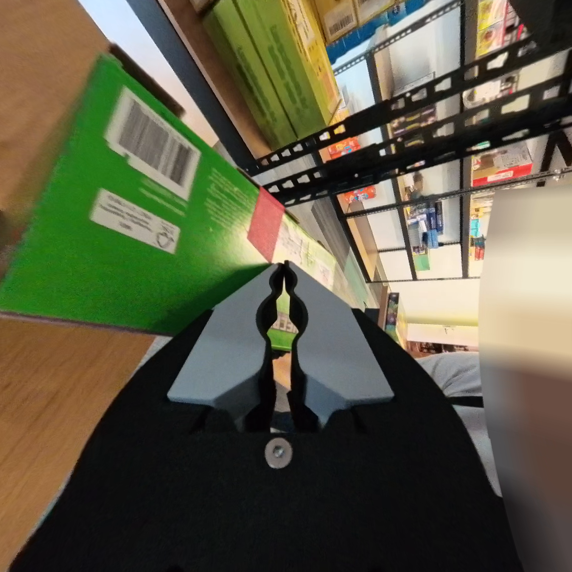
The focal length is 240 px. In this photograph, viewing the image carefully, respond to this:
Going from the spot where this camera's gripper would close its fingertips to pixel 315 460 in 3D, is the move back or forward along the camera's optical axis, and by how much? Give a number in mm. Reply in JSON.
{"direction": "back", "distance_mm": 104}

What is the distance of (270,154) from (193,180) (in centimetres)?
48.3

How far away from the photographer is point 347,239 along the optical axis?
9.452ft

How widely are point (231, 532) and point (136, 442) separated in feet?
0.099

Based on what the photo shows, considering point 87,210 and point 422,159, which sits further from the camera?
point 422,159

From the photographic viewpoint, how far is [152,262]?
89 millimetres

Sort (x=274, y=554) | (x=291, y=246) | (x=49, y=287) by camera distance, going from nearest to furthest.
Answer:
(x=274, y=554)
(x=49, y=287)
(x=291, y=246)

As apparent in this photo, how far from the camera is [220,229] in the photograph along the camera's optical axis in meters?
0.114

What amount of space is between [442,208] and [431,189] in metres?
0.337

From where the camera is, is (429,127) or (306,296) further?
(429,127)

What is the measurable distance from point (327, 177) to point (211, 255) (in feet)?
1.002

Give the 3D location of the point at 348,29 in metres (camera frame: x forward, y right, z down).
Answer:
(0.512, 0.133, -0.548)

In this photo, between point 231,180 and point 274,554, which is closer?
point 274,554

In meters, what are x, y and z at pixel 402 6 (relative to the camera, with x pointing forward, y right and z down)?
(0.689, 0.336, -0.802)

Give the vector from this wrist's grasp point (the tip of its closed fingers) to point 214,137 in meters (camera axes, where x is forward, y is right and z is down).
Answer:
(0.972, -0.335, -0.683)

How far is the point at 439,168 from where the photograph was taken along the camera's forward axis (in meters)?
2.485

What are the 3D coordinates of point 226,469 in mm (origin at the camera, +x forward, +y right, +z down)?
(48, -12, 37)

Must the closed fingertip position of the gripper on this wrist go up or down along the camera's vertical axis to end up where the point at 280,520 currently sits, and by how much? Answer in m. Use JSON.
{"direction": "down", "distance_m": 0.055}

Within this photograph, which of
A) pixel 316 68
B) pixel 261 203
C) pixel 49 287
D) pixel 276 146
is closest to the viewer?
pixel 49 287

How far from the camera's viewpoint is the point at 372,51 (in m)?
1.508

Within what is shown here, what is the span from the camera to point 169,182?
0.096 m

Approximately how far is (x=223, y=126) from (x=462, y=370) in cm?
64.9

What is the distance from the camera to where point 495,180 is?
193.7cm

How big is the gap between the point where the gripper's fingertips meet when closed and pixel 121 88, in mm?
104

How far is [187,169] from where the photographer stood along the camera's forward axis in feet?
0.336

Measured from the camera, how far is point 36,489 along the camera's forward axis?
0.243m

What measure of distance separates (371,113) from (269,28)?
9.18 inches
